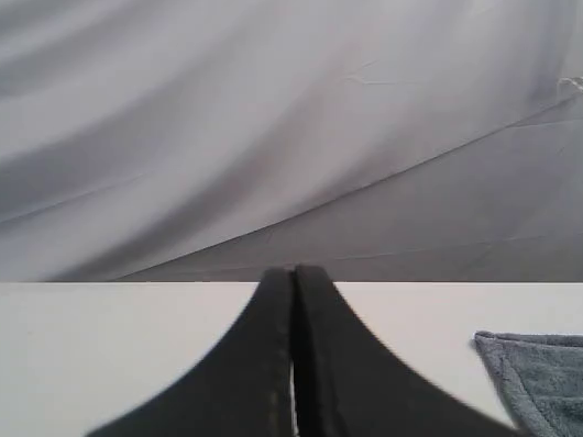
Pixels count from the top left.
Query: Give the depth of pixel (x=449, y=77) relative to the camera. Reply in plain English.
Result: From where the picture was taken, pixel (x=449, y=77) is about 100.6 cm away.
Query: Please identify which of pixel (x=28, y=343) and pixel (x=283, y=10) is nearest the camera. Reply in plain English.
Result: Pixel (x=28, y=343) and pixel (x=283, y=10) differ in depth, and the closer of them is pixel (x=28, y=343).
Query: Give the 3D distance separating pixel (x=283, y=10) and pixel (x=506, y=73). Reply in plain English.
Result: Pixel (x=283, y=10) and pixel (x=506, y=73) sit about 44.4 cm from each other.
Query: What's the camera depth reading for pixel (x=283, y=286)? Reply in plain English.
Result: In camera coordinates, pixel (x=283, y=286) has a depth of 10.5 cm.
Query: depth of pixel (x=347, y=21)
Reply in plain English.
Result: The photo places pixel (x=347, y=21) at a depth of 93.4 cm.
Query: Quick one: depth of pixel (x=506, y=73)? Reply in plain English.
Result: The estimated depth of pixel (x=506, y=73) from the camera is 102.1 cm.
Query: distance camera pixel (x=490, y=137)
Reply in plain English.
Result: In this image, the depth of pixel (x=490, y=137) is roughly 106.3 cm.
